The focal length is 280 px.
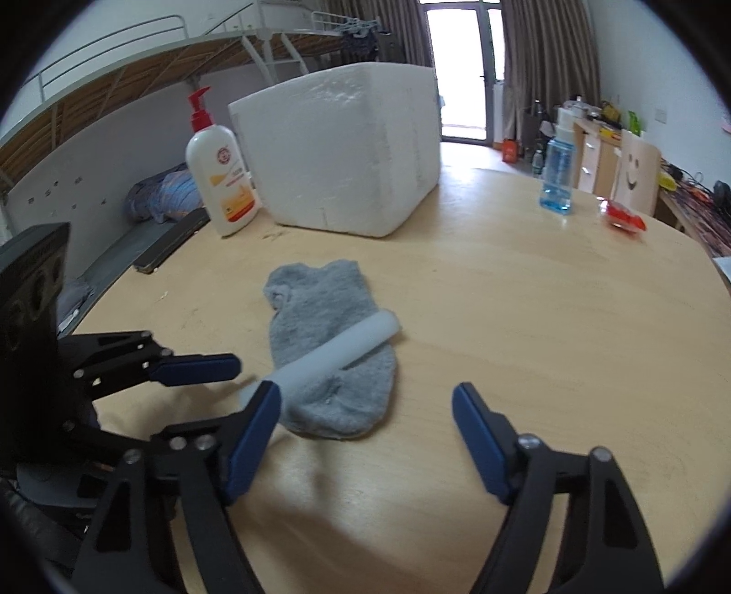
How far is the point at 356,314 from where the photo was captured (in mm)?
188

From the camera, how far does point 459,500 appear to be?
4.18 inches

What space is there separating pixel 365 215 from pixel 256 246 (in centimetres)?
13.6

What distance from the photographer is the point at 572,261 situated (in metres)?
0.206

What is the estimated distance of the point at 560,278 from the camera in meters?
0.193

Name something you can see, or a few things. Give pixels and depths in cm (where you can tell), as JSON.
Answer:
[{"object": "glass door", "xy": [462, 68]}, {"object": "pale wooden bench", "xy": [525, 320], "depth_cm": 17.3}, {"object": "metal loft bed", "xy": [136, 73]}]

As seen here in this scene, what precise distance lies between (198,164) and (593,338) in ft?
1.378

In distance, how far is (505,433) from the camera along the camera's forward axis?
2.96 inches

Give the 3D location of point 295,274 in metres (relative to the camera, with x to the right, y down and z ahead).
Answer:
(-0.057, -0.030, 0.221)

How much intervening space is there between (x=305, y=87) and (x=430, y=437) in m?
0.265

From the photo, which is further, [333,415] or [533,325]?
[533,325]

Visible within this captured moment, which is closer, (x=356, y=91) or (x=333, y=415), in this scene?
(x=333, y=415)

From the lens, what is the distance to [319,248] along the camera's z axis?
269mm

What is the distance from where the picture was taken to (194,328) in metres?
0.217

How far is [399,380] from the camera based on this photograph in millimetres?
159

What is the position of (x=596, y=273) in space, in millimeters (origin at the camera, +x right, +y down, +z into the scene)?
(212, -36, 191)

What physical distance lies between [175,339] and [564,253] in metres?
0.372

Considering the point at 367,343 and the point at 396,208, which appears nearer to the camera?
the point at 367,343
